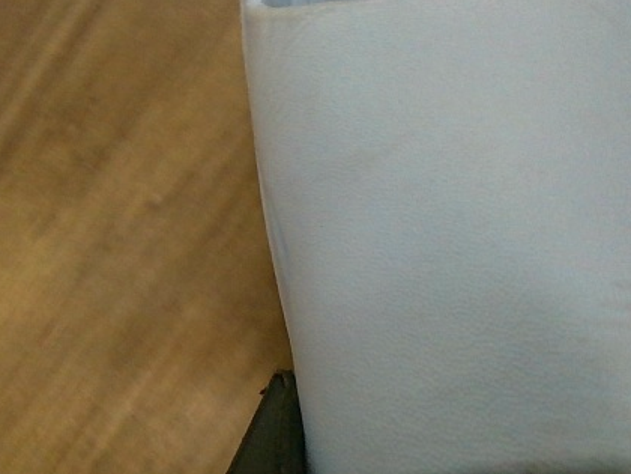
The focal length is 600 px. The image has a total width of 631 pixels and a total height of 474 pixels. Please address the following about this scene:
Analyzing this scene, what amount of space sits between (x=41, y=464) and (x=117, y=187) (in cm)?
7.4

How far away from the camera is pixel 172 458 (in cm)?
14.5

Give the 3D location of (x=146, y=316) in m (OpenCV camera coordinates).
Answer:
(-0.042, 0.020, 0.145)

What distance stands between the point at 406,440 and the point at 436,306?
16mm

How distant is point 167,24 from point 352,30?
0.245 ft

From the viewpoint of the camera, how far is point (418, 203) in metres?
0.08

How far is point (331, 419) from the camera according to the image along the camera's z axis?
76 mm

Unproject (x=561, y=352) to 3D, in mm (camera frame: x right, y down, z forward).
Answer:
(27, 13, 70)

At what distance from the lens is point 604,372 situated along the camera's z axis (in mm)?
69

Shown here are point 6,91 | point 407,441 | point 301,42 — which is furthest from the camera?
point 6,91

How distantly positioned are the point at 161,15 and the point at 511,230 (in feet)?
0.35

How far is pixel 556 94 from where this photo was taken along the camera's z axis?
0.08 metres

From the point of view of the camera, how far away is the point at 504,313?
7.1 centimetres

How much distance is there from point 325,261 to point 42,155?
98mm

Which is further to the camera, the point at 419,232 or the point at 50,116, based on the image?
the point at 50,116

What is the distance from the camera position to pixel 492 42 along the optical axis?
8.5cm

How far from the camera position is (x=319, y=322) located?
0.08m

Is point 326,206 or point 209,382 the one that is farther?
point 209,382

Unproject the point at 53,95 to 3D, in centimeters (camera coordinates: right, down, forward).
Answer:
(-6.5, -3.5, 14.5)

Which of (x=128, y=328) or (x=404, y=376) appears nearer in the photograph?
(x=404, y=376)

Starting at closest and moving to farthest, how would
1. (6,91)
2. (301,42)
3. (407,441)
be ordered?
(407,441) < (301,42) < (6,91)

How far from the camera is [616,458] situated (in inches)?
2.60
